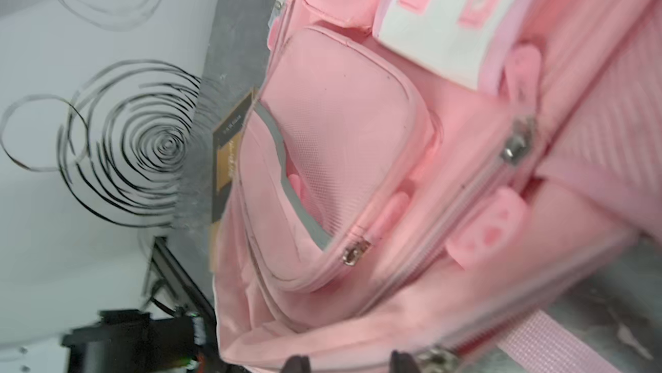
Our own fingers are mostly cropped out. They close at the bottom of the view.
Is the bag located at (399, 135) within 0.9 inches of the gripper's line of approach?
no
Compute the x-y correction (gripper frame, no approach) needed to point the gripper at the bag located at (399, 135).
right by 1.2 inches / up by 0.9 inches
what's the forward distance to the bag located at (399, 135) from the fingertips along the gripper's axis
roughly 4.3 inches
